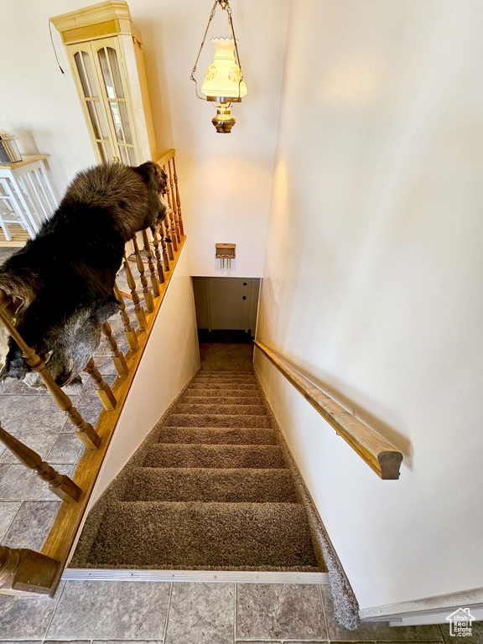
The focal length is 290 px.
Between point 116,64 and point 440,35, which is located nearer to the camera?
point 440,35

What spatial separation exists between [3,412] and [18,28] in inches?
122

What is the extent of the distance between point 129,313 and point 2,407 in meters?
0.97

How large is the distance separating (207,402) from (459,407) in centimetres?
273

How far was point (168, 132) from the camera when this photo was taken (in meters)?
2.81

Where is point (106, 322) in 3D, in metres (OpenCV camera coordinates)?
(-0.60, 0.00, 1.26)

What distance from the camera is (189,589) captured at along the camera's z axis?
1005mm

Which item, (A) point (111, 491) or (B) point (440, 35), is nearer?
(B) point (440, 35)

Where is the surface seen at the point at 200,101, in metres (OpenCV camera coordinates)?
(-0.38, -2.07, 2.69)

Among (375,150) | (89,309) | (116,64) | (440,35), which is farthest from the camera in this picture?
(116,64)

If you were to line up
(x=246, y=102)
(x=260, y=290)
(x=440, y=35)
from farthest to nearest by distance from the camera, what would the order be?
(x=260, y=290) → (x=246, y=102) → (x=440, y=35)

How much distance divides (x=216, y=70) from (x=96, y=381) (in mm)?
2208

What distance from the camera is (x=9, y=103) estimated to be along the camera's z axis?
265cm

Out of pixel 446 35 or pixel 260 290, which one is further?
pixel 260 290

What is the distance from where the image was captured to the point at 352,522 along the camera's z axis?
98 centimetres

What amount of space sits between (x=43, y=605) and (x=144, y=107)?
3.05m

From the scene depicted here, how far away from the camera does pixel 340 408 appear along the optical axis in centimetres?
98

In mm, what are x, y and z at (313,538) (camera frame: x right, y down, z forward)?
(307, 929, 1225)

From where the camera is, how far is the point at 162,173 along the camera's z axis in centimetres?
176

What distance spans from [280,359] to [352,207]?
1.33 m

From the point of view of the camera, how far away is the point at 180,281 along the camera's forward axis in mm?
3271

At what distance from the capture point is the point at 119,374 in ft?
5.02

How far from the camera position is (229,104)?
2230mm
